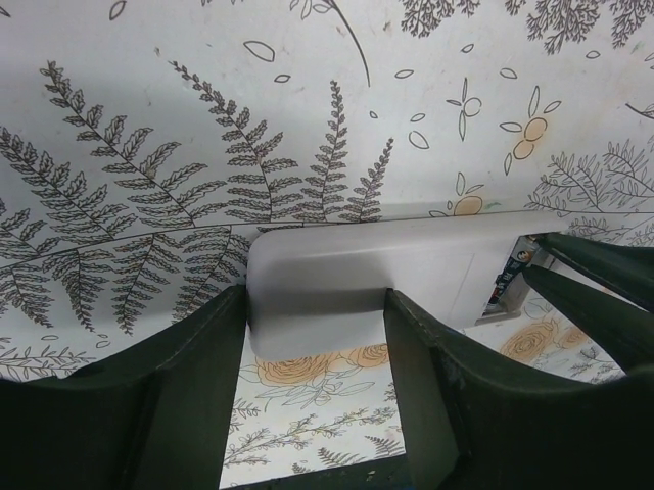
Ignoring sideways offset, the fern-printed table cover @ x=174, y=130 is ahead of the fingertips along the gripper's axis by 1.4 cm.
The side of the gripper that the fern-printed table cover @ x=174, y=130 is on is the left.
